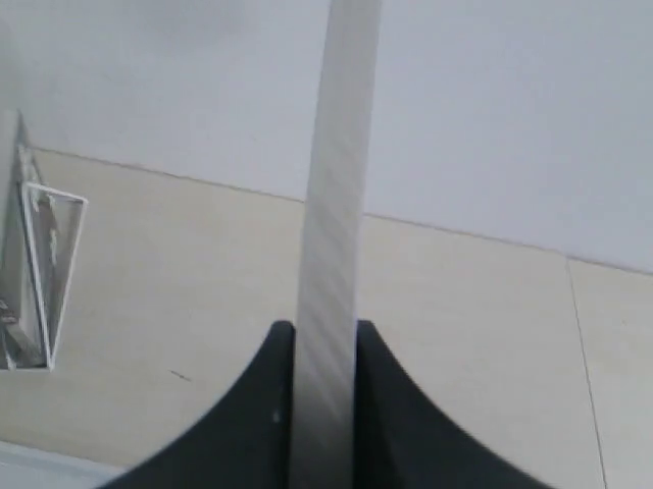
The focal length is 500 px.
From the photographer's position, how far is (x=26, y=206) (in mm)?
380

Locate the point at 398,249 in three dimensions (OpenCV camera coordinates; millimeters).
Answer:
(93, 33, 636)

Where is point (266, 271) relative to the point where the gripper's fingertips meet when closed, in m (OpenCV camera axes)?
(-0.066, 0.024, 0.459)

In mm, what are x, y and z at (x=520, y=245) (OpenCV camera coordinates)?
(265, 30, 683)

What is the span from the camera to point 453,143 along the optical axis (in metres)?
0.512

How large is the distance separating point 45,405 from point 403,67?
44.3cm

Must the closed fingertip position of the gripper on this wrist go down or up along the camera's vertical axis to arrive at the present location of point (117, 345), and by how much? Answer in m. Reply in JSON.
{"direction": "down", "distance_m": 0.091}

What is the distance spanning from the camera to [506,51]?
0.407 metres

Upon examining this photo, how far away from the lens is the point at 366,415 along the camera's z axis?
84mm

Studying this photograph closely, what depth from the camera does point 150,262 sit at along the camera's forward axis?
1.812ft

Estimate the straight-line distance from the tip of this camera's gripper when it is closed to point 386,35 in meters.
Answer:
0.340

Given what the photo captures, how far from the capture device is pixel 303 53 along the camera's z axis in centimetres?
42.5

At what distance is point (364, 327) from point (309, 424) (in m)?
0.025

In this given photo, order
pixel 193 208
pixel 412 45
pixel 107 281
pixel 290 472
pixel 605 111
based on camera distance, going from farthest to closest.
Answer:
pixel 193 208, pixel 107 281, pixel 605 111, pixel 412 45, pixel 290 472

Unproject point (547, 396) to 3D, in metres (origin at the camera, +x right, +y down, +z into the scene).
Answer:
(0.257, 0.201, 0.586)

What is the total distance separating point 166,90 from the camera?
0.480 metres

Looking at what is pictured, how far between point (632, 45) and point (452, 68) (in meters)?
0.135

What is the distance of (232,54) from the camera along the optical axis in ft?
1.422

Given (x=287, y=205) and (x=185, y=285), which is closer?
(x=185, y=285)

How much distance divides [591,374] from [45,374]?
1.976ft

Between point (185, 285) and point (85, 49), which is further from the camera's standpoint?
point (185, 285)

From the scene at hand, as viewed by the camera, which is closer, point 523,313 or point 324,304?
point 324,304

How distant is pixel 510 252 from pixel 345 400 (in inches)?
24.55

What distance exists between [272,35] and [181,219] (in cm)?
26.0

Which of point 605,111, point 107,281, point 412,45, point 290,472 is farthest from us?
point 107,281

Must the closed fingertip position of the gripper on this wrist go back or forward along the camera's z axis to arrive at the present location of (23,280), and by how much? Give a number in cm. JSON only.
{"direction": "forward", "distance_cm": 25.4}

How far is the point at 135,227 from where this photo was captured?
1.860ft
